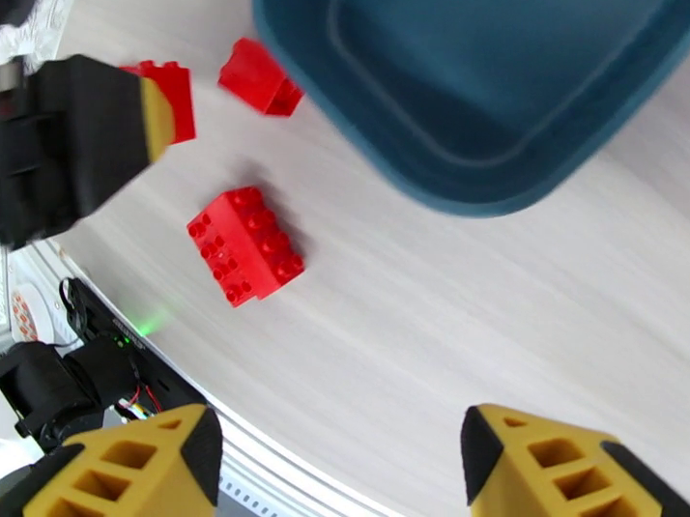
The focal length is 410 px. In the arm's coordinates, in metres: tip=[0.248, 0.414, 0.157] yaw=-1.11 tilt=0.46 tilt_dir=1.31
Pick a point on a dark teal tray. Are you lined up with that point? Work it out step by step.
Dark teal tray: pixel (477, 59)
Where the gripper would land: (443, 273)
Error right in the picture ~ 0.019 m
Error up in the picture ~ 0.115 m
Picture right, in the arm's axes = (cos(yaw), sin(yaw)) = (cos(-1.11), sin(-1.11)) = (0.445, -0.896)
Picture up, in the arm's axes = (-sin(yaw), cos(yaw)) = (0.896, 0.445)
Move = error right * picture right + error up * picture up = 0.019 * (0.445, -0.896) + 0.115 * (0.896, 0.445) = (0.111, 0.034) m
Goal = tip + move = (0.248, 0.414) + (0.111, 0.034) = (0.359, 0.448) m
Distance to move = sqrt(0.111**2 + 0.034**2) = 0.116 m
Lined up (within 0.02 m)? 0.116 >= 0.02, so no
